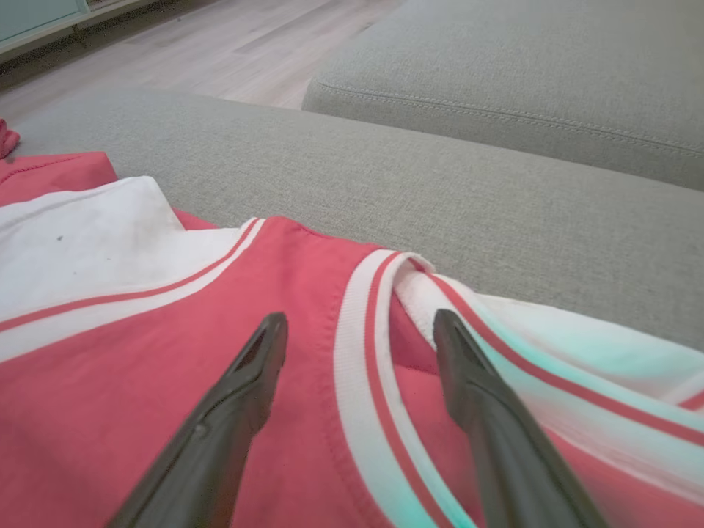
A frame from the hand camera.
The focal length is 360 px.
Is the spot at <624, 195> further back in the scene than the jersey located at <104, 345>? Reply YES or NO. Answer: YES
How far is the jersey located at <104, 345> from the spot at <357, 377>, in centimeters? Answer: 8.6
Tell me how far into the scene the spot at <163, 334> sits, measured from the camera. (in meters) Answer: 0.125
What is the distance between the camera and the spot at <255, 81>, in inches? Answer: 55.7
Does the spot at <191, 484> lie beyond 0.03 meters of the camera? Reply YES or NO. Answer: YES
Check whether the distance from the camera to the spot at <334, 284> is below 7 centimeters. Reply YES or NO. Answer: NO
